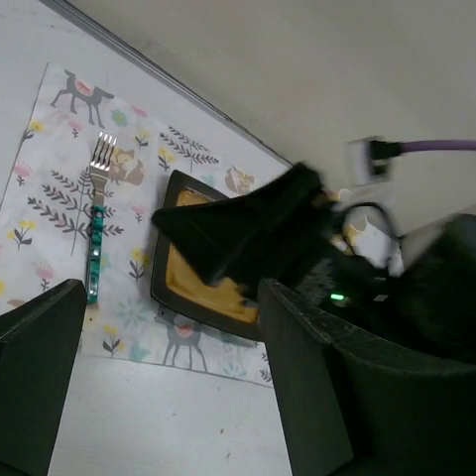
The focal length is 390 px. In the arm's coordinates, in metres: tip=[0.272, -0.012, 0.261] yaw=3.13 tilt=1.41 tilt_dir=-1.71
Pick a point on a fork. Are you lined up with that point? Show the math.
Fork: pixel (105, 146)
Spot straight below the gripper: (2, 374)
Offset right in the picture ≈ 0.068 m
Offset up in the picture ≈ 0.284 m
Picture right, in the arm's axes = (cos(yaw), sin(yaw)) = (cos(3.13), sin(3.13)) = (-1.000, 0.012)
Picture up, in the arm's axes = (-sin(yaw), cos(yaw)) = (-0.012, -1.000)
Move = offset right * picture right + offset up * picture up = 0.068 * (-1.000, 0.012) + 0.284 * (-0.012, -1.000) = (-0.071, -0.283) m
New position = tip + move = (0.272, -0.012) + (-0.071, -0.283) = (0.201, -0.295) m
Length of the move = sqrt((-0.071)^2 + (-0.283)^2) = 0.292 m
Lined up (within 0.02 m)? 0.292 >= 0.02, so no
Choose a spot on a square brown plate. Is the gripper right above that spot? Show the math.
Square brown plate: pixel (179, 182)
Spot straight below the gripper: (2, 374)
Offset right in the picture ≈ 0.171 m
Offset up in the picture ≈ 0.259 m
Picture right, in the arm's axes = (cos(yaw), sin(yaw)) = (cos(3.13), sin(3.13)) = (-1.000, 0.012)
Picture up, in the arm's axes = (-sin(yaw), cos(yaw)) = (-0.012, -1.000)
Move = offset right * picture right + offset up * picture up = 0.171 * (-1.000, 0.012) + 0.259 * (-0.012, -1.000) = (-0.174, -0.257) m
New position = tip + move = (0.272, -0.012) + (-0.174, -0.257) = (0.098, -0.269) m
Length of the move = sqrt((-0.174)^2 + (-0.257)^2) = 0.310 m
Lined up (within 0.02 m)? 0.310 >= 0.02, so no
